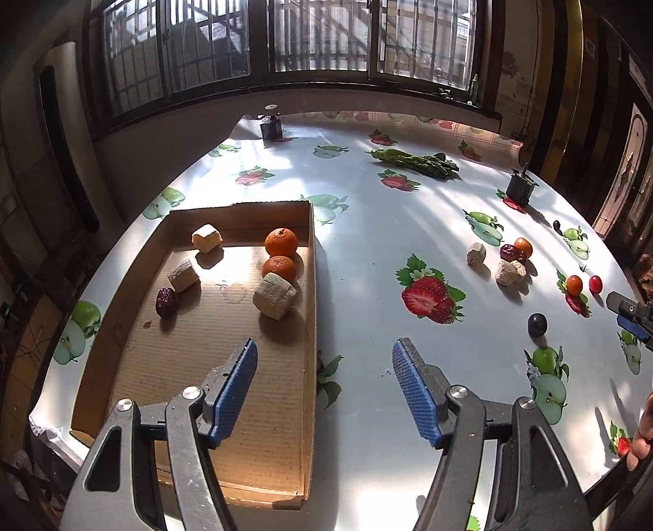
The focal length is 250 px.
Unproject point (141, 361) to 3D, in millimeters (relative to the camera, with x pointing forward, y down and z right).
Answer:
(182, 82, -175)

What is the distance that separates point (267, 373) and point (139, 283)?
0.615 feet

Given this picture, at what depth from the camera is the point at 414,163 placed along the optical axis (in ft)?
1.493

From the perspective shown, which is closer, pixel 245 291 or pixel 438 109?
pixel 245 291

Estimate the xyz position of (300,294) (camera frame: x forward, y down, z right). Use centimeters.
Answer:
(24.1, 1.9, -2.4)

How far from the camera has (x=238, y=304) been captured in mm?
230

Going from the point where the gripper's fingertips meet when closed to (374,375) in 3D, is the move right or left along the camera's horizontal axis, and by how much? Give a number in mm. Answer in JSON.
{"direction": "right", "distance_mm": 40}

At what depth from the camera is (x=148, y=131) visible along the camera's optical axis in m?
1.097

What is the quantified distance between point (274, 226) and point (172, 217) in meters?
0.148

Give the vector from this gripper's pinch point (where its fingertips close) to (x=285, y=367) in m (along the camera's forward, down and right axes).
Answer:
(0.059, 0.039, -0.032)

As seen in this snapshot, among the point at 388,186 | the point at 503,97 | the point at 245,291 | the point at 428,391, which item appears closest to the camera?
the point at 428,391

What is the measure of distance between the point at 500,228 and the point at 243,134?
2.149ft

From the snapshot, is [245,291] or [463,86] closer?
[245,291]

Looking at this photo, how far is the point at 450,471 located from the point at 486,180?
1.998ft

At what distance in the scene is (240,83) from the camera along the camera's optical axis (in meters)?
1.070

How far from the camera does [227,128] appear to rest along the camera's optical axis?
45.02 inches

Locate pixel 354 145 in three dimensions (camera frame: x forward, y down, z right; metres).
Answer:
(0.550, -0.315, 0.069)

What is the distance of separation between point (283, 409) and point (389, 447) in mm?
83

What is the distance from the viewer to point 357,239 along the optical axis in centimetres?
30.2

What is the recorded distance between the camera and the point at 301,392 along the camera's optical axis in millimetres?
176

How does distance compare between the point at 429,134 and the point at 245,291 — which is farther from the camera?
the point at 429,134

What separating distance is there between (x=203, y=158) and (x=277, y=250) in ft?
1.246

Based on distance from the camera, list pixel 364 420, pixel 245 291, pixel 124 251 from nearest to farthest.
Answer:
pixel 364 420, pixel 245 291, pixel 124 251

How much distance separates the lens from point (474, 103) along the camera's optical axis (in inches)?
38.47

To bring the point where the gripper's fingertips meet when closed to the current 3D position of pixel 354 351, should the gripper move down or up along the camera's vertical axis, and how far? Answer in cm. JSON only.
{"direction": "down", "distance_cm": 2.9}

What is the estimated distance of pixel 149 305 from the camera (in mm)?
226

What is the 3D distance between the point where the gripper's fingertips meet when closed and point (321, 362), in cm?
7.5
